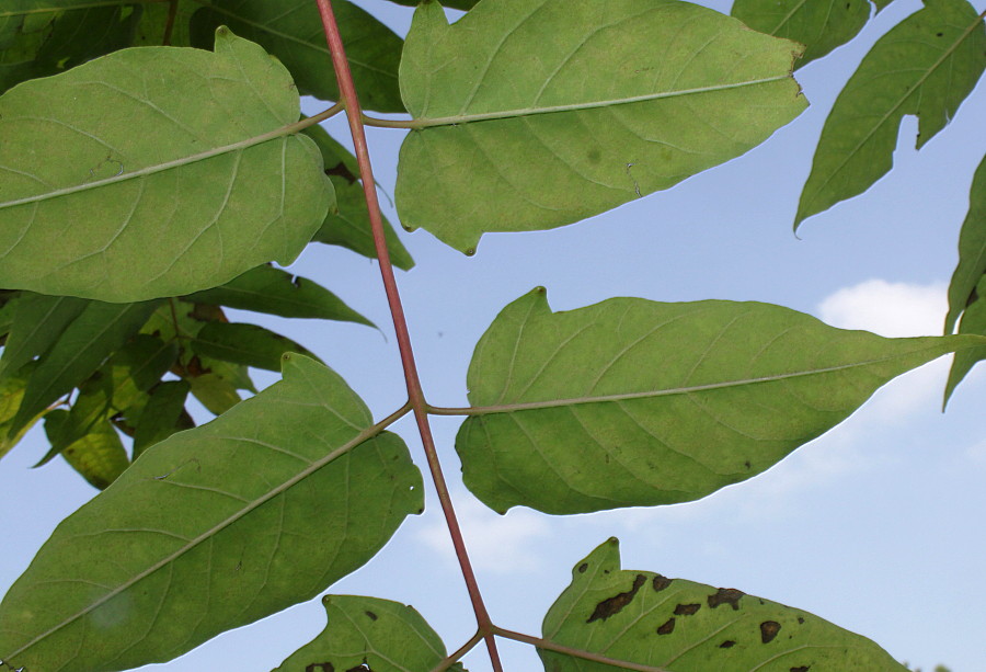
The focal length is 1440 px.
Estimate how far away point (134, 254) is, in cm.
33.5
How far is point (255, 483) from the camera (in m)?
0.33
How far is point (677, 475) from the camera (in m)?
0.33
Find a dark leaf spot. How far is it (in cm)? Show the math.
Position in the image: (617, 601)
Endpoints: (586, 622), (646, 578)
Size in pixels = √((646 - 586)² + (622 - 578)²) = 74 px
Physical size ≈ 1.7 cm
Distance from the camera = focal length · physical size / size in pixels = 1440 · 1.7 / 74 = 33.1 cm
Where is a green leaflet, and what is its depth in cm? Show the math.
Position in the image: (369, 639)
Endpoints: (275, 670), (437, 637)
Size in pixels = √((437 - 275)² + (670 - 637)²) = 165 px
Physical size ≈ 3.8 cm
Distance from the camera = focal length · physical size / size in pixels = 1440 · 3.8 / 165 = 33.2 cm
